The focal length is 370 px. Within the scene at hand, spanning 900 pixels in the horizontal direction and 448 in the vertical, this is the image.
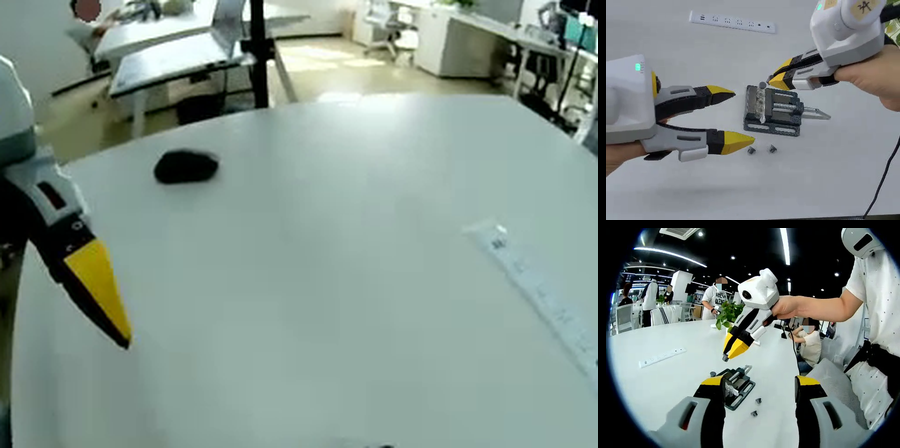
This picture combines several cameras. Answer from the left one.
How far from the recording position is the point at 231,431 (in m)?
0.260

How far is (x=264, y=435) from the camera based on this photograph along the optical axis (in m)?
0.259

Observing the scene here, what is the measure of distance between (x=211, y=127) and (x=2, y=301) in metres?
1.356

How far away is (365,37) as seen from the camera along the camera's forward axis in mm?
4142

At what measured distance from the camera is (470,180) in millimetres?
553

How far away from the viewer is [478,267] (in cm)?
40.7

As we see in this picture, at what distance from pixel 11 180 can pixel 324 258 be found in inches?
12.58

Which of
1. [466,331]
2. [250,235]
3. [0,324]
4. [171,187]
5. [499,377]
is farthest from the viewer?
[0,324]

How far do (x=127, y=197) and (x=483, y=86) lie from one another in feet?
13.564

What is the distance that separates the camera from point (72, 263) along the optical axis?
0.162 m

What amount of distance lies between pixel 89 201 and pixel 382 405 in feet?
1.611

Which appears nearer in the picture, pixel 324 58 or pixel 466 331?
pixel 466 331

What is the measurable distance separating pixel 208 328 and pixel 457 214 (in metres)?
0.357

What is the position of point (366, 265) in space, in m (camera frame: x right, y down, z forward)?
(0.075, 0.045, 0.403)

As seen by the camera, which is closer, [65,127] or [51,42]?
[65,127]

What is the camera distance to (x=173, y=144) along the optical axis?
2.050 ft

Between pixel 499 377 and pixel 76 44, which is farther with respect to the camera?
pixel 76 44

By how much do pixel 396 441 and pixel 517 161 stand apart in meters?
0.592

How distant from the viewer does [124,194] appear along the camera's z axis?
0.511m

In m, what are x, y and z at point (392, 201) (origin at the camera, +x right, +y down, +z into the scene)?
(0.127, -0.034, 0.496)

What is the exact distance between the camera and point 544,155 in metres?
0.666

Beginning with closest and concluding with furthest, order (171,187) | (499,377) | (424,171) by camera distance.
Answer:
(499,377), (171,187), (424,171)

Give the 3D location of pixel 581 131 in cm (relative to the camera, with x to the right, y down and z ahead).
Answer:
(151.8, -60.7, 156.5)
